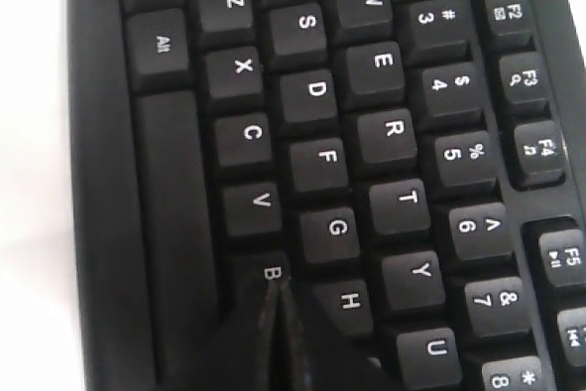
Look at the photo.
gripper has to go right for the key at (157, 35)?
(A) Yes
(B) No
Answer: B
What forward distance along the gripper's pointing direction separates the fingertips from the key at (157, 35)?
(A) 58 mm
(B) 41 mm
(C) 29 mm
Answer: B
